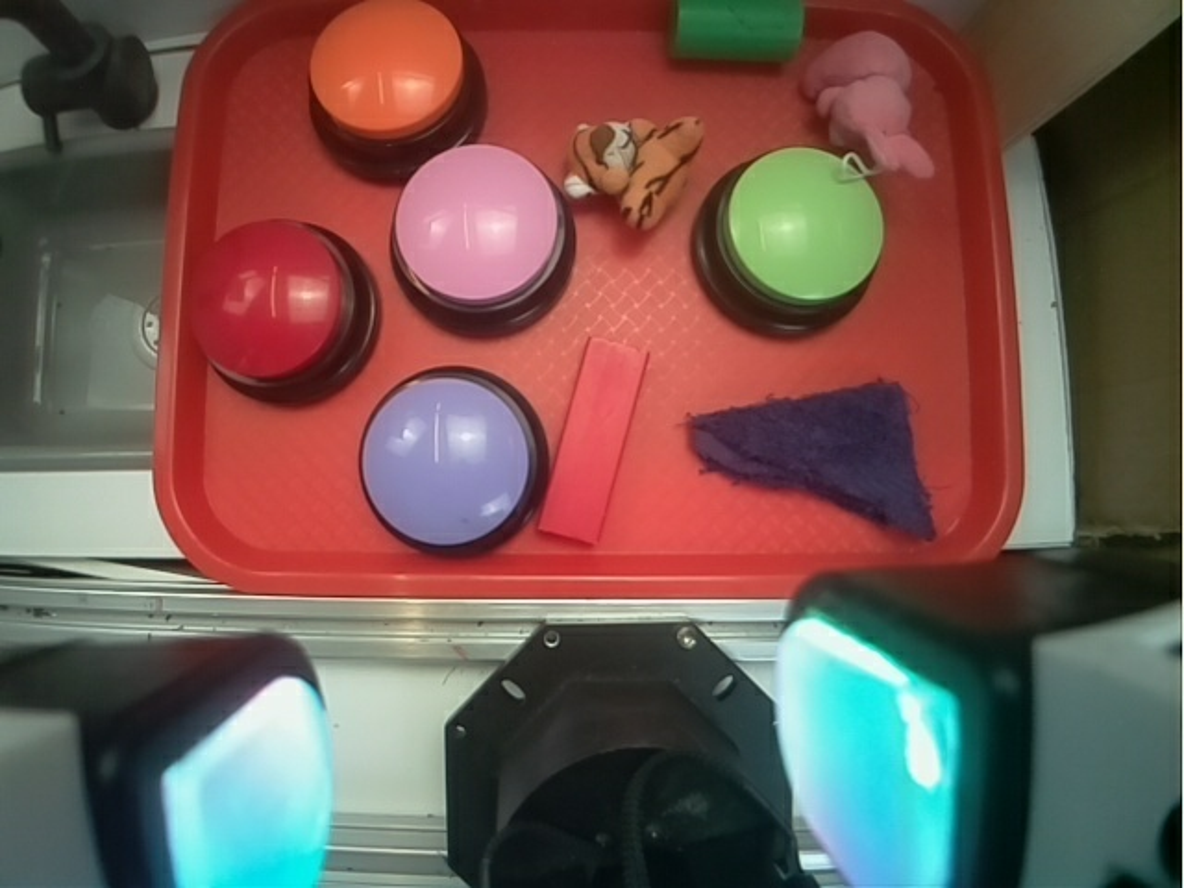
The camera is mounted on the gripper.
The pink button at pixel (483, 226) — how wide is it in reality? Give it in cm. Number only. 7.7
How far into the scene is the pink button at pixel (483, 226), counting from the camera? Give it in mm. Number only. 270
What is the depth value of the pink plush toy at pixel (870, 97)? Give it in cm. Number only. 26.7
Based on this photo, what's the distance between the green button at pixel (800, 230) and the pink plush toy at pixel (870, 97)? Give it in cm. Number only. 7.6
